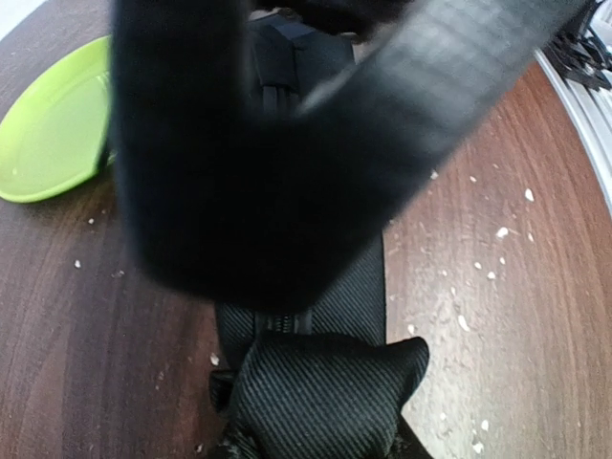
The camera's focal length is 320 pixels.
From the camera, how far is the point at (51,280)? The z-distance from the camera to the point at (51,280) is 0.113 m.
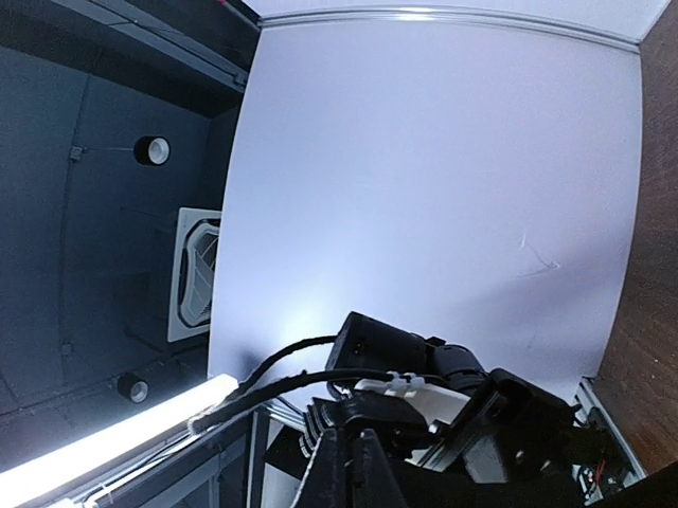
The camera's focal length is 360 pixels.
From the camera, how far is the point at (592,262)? The z-distance from the camera to the point at (592,262) is 0.588 m.
